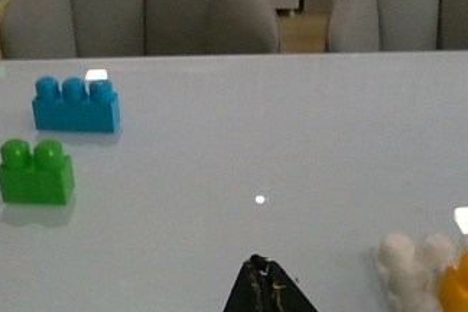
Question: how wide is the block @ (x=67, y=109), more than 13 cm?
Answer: No

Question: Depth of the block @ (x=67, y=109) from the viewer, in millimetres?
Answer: 663 mm

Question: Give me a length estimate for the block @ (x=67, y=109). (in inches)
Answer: 4.0 in

